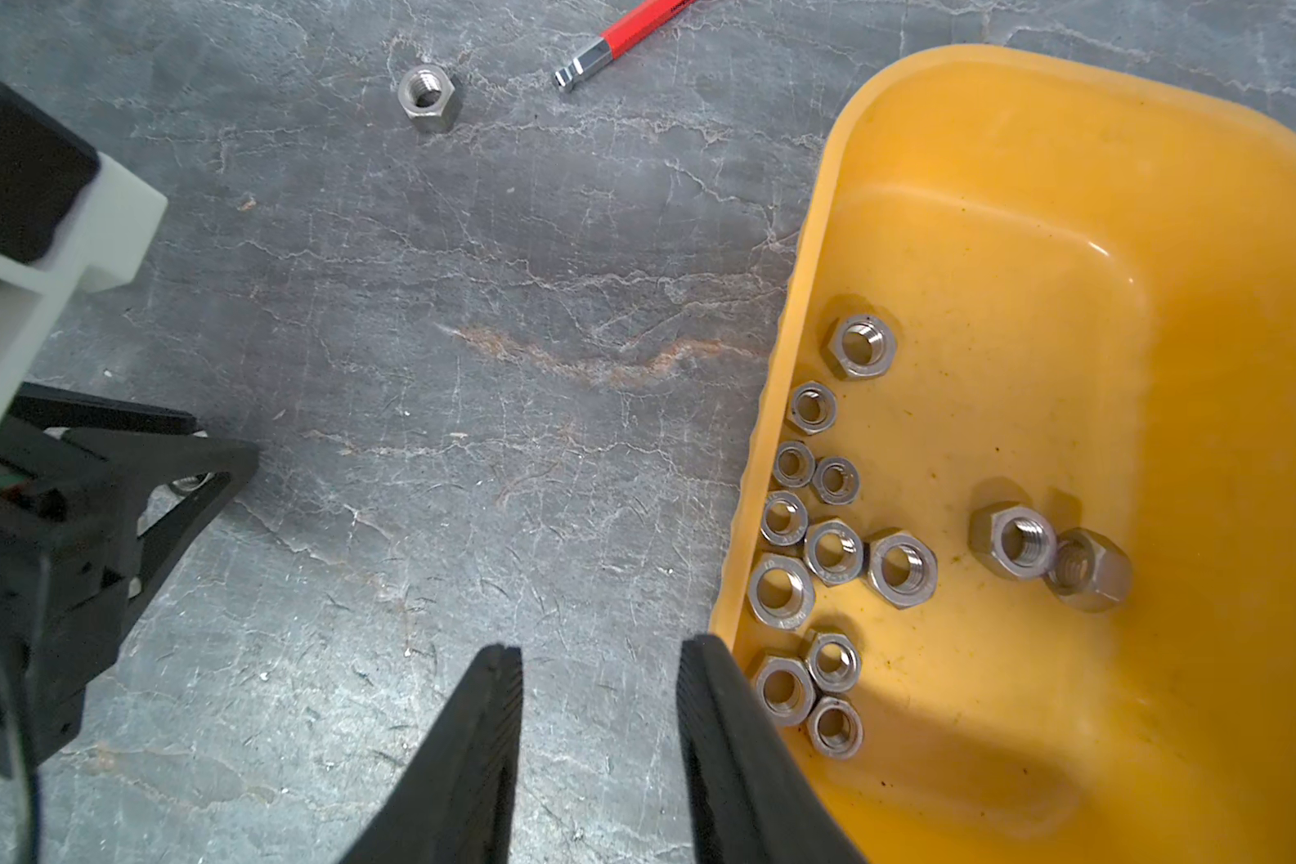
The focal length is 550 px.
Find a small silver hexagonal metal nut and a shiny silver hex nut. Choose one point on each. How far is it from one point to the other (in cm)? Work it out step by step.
Small silver hexagonal metal nut: pixel (429, 100), depth ~ 25.6 cm
Shiny silver hex nut: pixel (1089, 578), depth ~ 19.0 cm
Offset across the image ~ 31.1 cm
Depth offset = 25.6 - 19.0 = 6.6 cm
Distance = sqrt(offset across the image**2 + depth offset**2) = sqrt(31.1**2 + 6.6**2) = 31.8 cm
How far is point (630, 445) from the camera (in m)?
0.23
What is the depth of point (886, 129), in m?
0.20
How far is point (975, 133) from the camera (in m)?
0.20
